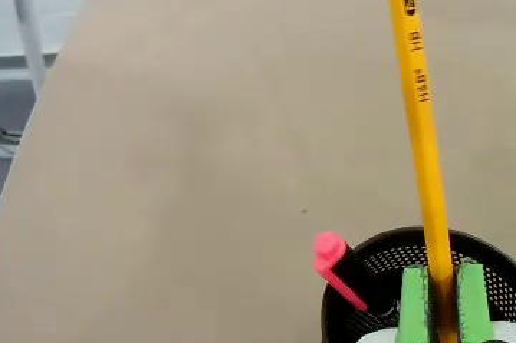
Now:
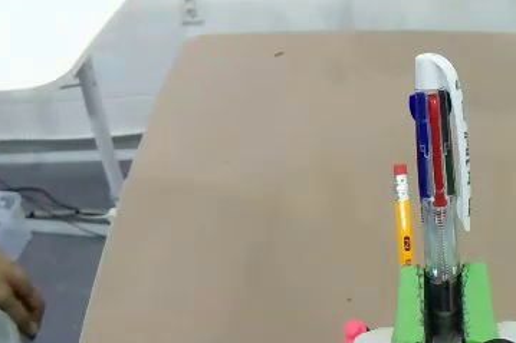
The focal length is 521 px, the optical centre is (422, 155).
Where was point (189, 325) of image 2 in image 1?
[109, 240]
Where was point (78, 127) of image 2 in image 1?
[8, 44]
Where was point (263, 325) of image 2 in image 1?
[200, 241]
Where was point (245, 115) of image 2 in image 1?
[187, 7]
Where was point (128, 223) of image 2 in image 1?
[46, 120]
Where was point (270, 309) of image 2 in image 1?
[208, 222]
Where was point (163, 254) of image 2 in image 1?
[83, 156]
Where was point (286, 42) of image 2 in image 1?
out of view
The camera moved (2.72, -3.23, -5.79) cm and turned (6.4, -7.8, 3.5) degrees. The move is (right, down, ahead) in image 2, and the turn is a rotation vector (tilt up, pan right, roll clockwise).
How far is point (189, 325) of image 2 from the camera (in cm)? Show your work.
Match in image 1: (109, 240)
Lens distortion: too large to triangulate
Estimated depth ≈ 33.5 cm
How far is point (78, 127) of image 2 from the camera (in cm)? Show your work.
Match in image 1: (8, 44)
Lens distortion: too large to triangulate
Estimated depth ≈ 176.1 cm
